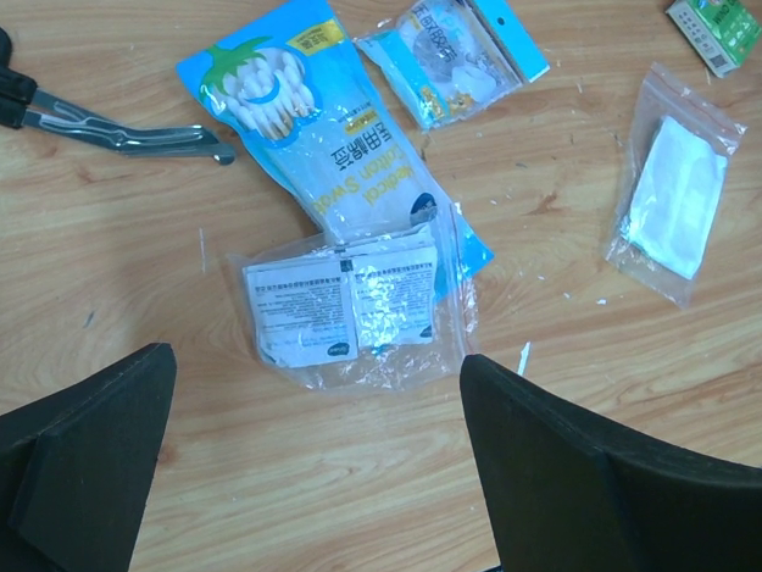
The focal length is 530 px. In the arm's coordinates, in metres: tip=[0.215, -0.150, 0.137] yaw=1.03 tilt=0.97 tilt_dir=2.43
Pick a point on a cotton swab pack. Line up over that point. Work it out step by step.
Cotton swab pack: at (329, 134)
Where the gripper would land: (259, 352)
Gap right in the image: about 0.030 m
Gap up in the image: about 0.109 m
Image right, in the arm's axes = (cos(yaw), sin(yaw)) = (cos(1.03), sin(1.03)) = (0.515, 0.857)
Image up, in the arm's axes = (-sin(yaw), cos(yaw)) = (-0.857, 0.515)
Move = gap right * image right + gap up * image up = 0.030 * (0.515, 0.857) + 0.109 * (-0.857, 0.515) = (-0.078, 0.082) m
Goal = tip + move = (0.215, -0.150) + (-0.078, 0.082) = (0.137, -0.068) m
Length of the move = sqrt((-0.078)^2 + 0.082^2) = 0.113 m
Lined up before the move (within 0.02 m)? 0.113 >= 0.02, so no
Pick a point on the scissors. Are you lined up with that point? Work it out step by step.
Scissors: at (35, 104)
Where the gripper would land: (259, 352)
Gap right in the image: about -0.109 m
Gap up in the image: about 0.114 m
Image right, in the arm's axes = (cos(yaw), sin(yaw)) = (cos(1.03), sin(1.03)) = (0.515, 0.857)
Image up, in the arm's axes = (-sin(yaw), cos(yaw)) = (-0.857, 0.515)
Move = gap right * image right + gap up * image up = -0.109 * (0.515, 0.857) + 0.114 * (-0.857, 0.515) = (-0.154, -0.035) m
Goal = tip + move = (0.215, -0.150) + (-0.154, -0.035) = (0.061, -0.185) m
Length of the move = sqrt((-0.154)^2 + (-0.035)^2) = 0.158 m
Lined up (within 0.02 m)? 0.158 >= 0.02, so no
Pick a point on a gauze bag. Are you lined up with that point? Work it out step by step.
Gauze bag: at (676, 201)
Where the gripper would land: (259, 352)
Gap right in the image: about 0.262 m
Gap up in the image: about 0.099 m
Image right, in the arm's axes = (cos(yaw), sin(yaw)) = (cos(1.03), sin(1.03)) = (0.515, 0.857)
Image up, in the arm's axes = (-sin(yaw), cos(yaw)) = (-0.857, 0.515)
Move = gap right * image right + gap up * image up = 0.262 * (0.515, 0.857) + 0.099 * (-0.857, 0.515) = (0.050, 0.276) m
Goal = tip + move = (0.215, -0.150) + (0.050, 0.276) = (0.265, 0.126) m
Length of the move = sqrt(0.050^2 + 0.276^2) = 0.280 m
Lined up (within 0.02 m)? 0.280 >= 0.02, so no
